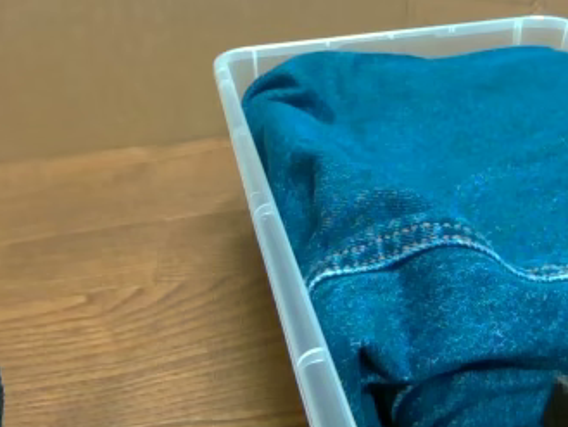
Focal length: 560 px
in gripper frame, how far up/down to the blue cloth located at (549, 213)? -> Go 32 mm down.
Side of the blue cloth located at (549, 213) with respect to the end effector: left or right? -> Going by the photo, right.
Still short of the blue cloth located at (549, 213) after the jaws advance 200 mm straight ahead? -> No.
